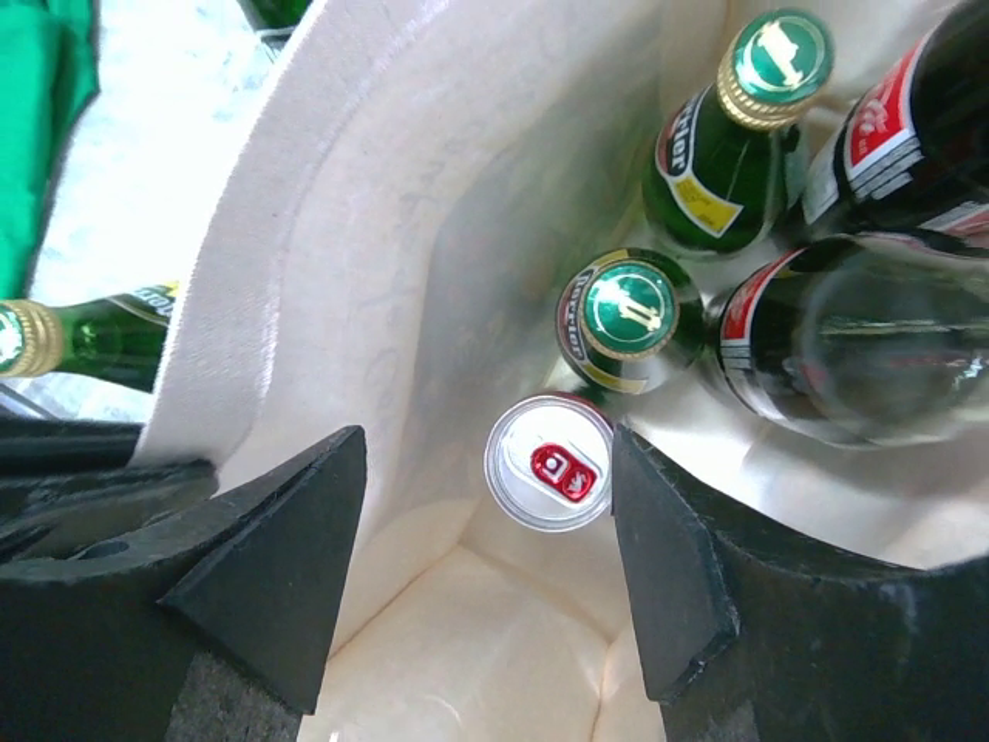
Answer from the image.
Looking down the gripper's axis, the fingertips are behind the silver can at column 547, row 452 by 4.0 centimetres.
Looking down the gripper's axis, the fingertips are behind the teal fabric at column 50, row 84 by 31.9 centimetres.
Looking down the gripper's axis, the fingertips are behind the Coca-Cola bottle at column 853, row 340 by 0.9 centimetres.
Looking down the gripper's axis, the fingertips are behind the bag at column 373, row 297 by 4.9 centimetres.
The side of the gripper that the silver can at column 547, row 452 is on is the right.
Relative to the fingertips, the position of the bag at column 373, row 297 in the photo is higher.
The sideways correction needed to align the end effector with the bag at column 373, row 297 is 3.4 centimetres to the left.
